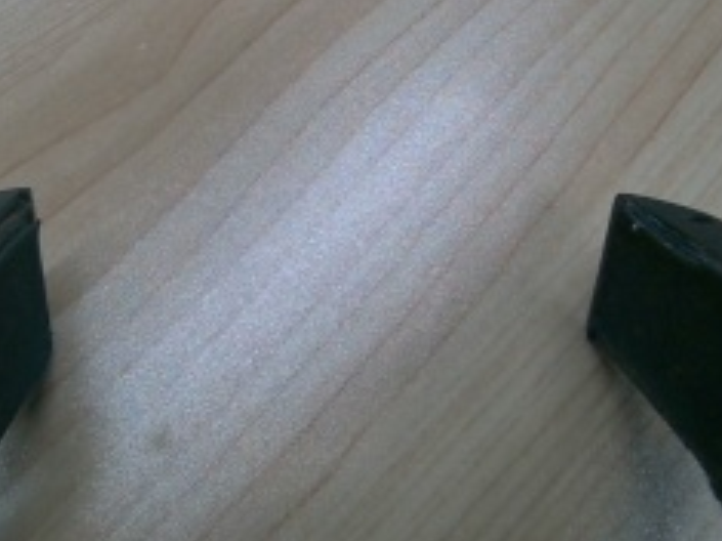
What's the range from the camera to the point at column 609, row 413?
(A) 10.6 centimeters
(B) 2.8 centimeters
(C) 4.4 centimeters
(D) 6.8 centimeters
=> A
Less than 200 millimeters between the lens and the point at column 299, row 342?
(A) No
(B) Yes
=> B
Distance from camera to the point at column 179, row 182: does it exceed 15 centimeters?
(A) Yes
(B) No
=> B
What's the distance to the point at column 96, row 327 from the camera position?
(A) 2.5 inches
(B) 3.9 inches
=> B
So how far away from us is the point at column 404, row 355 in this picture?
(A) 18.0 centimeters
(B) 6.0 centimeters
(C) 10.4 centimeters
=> C
